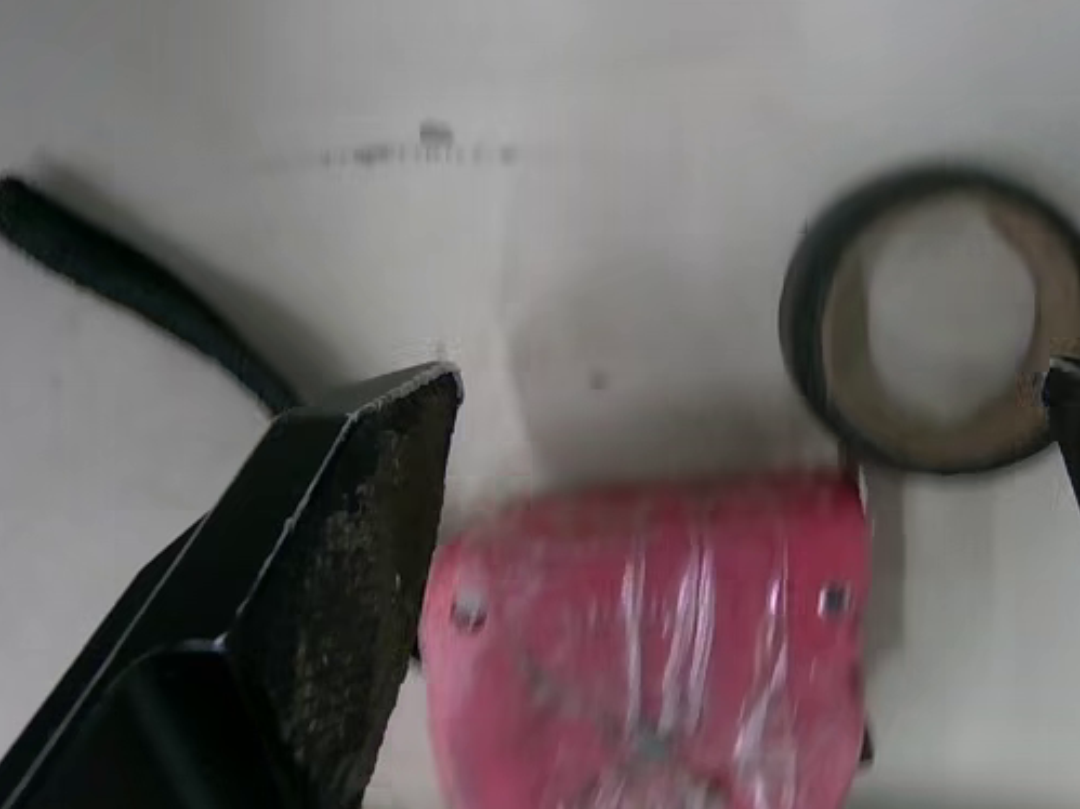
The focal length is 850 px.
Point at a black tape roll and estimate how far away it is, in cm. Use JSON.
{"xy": [942, 319], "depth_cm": 11.4}
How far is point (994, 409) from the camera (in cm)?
11.7
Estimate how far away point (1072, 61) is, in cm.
10.9
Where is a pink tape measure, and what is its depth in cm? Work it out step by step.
Pixel: (650, 652)
Edge pixels: (423, 664), (858, 664)
Span in pixels = 858 - 423 = 435 px
Actual span ≈ 5.5 cm
Depth = focal length × actual span / span in pixels = 850 × 5.5 / 435 = 10.7 cm
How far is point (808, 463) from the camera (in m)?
0.117
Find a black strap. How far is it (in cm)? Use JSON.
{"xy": [128, 282], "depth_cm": 10.5}
